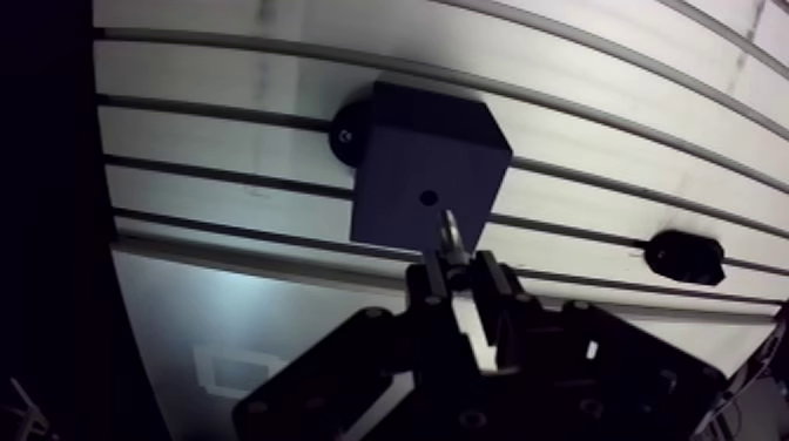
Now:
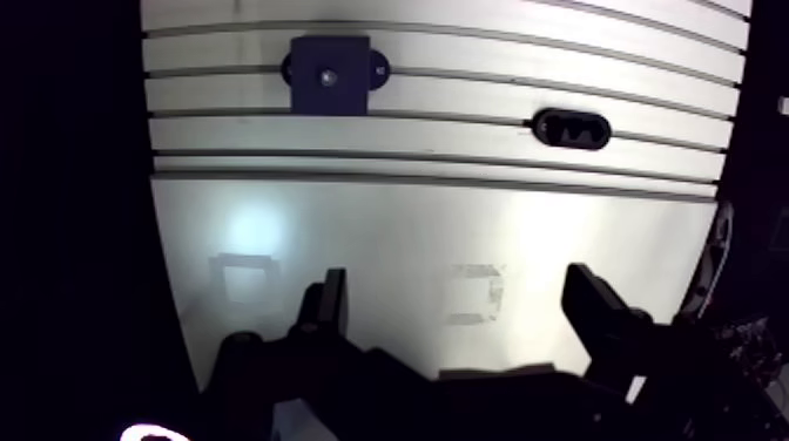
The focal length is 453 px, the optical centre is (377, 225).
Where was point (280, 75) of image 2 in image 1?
[324, 137]
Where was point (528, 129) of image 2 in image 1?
[641, 251]
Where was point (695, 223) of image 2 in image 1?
[750, 341]
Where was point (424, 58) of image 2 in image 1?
[551, 148]
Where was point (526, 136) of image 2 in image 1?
[636, 259]
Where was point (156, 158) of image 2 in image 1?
[118, 219]
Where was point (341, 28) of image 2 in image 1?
[439, 80]
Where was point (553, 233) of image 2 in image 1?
hidden
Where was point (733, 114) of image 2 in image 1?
out of view
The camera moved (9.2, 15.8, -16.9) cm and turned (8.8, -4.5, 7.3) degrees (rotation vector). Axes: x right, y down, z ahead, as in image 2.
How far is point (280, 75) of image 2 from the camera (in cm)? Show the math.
In image 1: (324, 137)
Lens distortion: too large to triangulate
Depth by eye ≈ 47.7 cm
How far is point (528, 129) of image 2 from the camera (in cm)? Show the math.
In image 1: (641, 251)
Lens distortion: too large to triangulate
Depth by eye ≈ 50.5 cm
